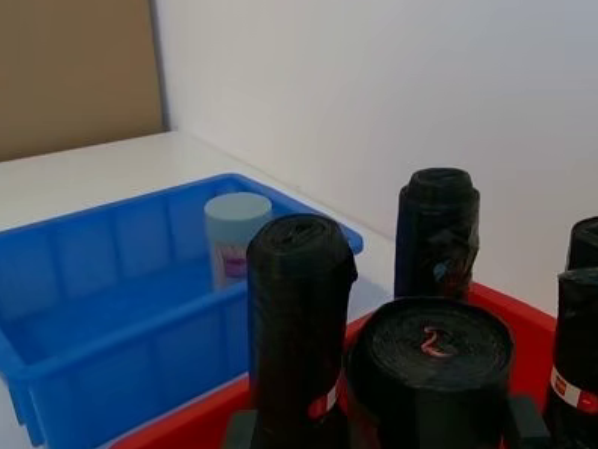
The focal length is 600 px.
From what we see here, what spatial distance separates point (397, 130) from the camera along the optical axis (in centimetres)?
53.1

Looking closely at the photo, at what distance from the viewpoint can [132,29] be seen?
82.6 cm

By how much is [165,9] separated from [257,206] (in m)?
0.475

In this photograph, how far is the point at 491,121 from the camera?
44.6cm

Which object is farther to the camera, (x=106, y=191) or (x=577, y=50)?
(x=106, y=191)

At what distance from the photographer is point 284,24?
62.0cm

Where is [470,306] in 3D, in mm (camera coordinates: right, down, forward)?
(52, 25, 175)

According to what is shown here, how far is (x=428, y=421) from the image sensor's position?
157 mm

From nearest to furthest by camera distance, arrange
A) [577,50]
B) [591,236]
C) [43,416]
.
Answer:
[591,236]
[43,416]
[577,50]

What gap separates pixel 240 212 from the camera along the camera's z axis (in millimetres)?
441

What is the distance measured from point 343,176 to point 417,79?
148 millimetres

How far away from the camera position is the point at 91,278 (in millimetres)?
488

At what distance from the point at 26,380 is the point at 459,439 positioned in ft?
0.754

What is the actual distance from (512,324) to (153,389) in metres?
0.219

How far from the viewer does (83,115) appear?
831 millimetres

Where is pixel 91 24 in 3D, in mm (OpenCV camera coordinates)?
(-262, -254, 796)

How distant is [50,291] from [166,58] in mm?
474

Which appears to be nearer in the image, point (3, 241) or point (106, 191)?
point (3, 241)

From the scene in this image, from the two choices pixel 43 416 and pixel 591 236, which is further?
pixel 43 416

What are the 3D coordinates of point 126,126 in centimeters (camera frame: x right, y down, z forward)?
(-24.0, -13.7, 86.9)

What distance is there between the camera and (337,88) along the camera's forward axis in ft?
1.910

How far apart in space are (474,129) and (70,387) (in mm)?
334

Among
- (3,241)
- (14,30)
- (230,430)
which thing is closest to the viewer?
(230,430)
